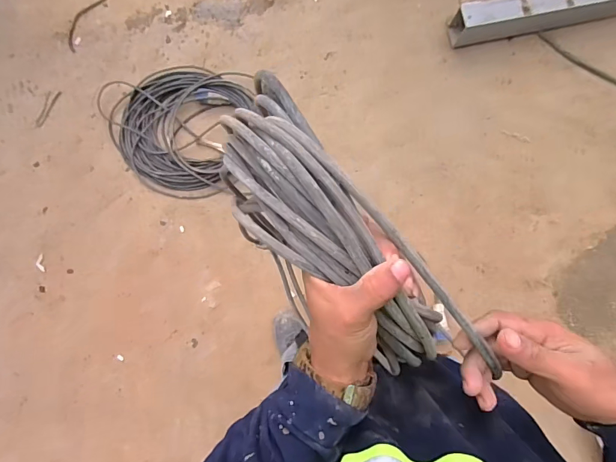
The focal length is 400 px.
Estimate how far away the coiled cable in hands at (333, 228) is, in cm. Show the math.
Opposite edges: (256, 75), (499, 379)
Real size ≈ 30.6 cm
Size in pixels = sqrt((499 - 256)^2 + (379 - 75)^2) = 389 px
Depth = focal length * real size / size in pixels = 400 * 30.6 / 389 = 31.5 cm
